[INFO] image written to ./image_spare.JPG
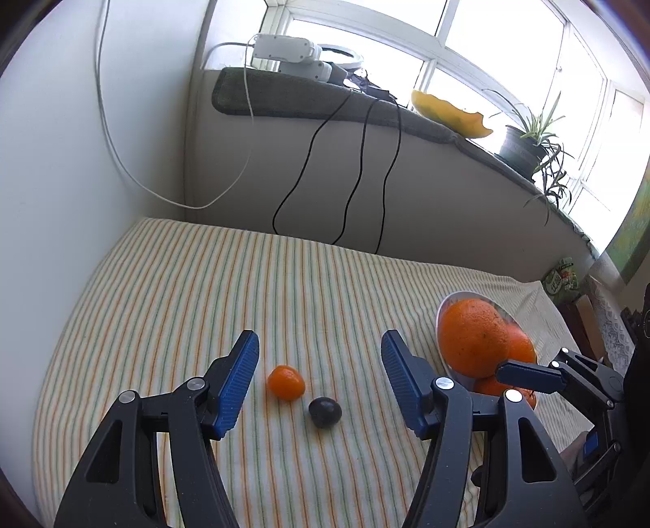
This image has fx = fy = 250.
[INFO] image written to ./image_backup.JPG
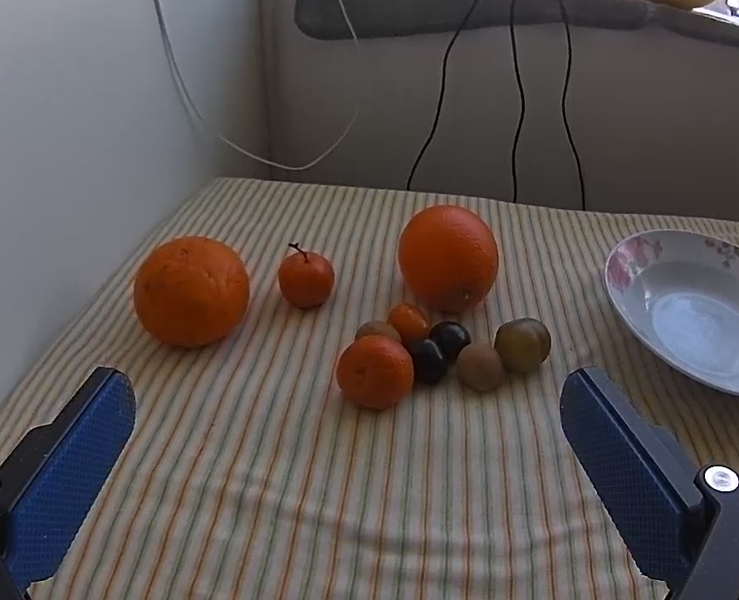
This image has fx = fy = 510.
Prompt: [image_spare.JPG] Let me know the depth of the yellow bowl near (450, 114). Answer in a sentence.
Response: Its depth is about 362 millimetres.

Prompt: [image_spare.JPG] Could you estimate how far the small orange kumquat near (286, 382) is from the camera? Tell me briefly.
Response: Around 163 millimetres.

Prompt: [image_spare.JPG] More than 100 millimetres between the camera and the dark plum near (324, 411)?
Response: Yep.

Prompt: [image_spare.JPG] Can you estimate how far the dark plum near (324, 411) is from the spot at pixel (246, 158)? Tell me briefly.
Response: roughly 387 millimetres

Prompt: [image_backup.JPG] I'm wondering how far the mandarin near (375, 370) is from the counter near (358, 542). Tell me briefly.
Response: Close to 88 millimetres.

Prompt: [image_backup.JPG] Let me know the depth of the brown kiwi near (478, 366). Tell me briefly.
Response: 277 millimetres or so.

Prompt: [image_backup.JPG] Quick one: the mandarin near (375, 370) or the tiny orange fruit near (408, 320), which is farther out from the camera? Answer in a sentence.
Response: The tiny orange fruit sits farther back.

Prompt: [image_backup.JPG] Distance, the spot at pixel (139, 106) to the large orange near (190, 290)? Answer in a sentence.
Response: My estimate is 183 millimetres.

